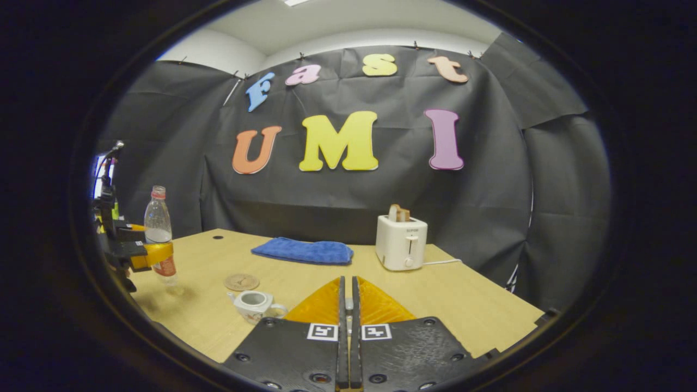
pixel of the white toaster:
(401, 242)
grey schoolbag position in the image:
not in frame
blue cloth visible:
yes
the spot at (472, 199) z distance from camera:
64.7 centimeters
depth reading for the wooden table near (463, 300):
29.6 centimeters
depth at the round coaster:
37.5 centimeters
